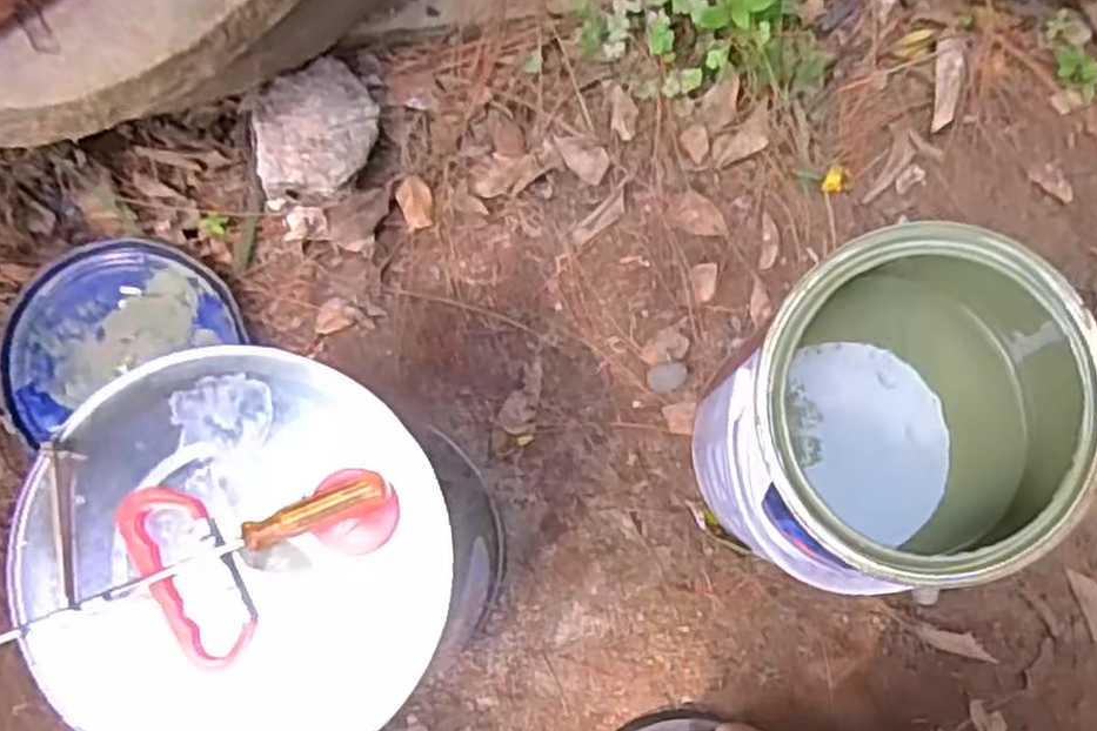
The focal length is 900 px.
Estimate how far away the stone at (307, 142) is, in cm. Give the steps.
Edges: (319, 58), (318, 203)
Physical span ≈ 9.2 cm
Apparent span = √((319 − 318)² + (203 − 58)²) = 145 px
Depth = focal length × physical span ÷ apparent span = 900 × 9.2 ÷ 145 = 57.1 cm
